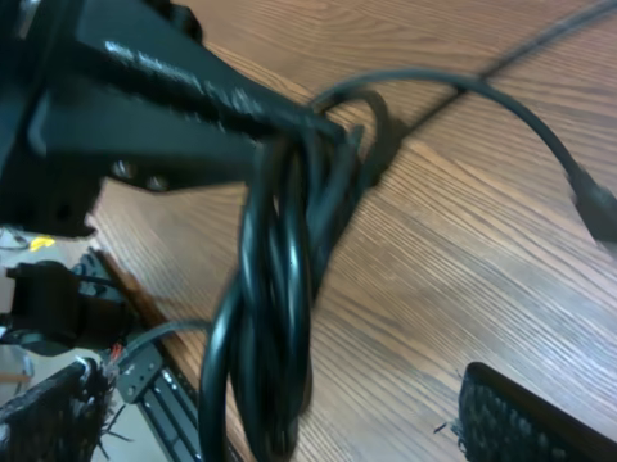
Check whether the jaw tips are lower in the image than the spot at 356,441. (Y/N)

N

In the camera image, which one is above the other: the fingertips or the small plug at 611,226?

the small plug at 611,226

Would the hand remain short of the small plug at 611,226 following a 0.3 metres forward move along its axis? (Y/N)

N

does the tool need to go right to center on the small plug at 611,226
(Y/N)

Y

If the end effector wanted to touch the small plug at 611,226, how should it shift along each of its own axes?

right by 0.260 metres / down by 0.067 metres / forward by 0.236 metres

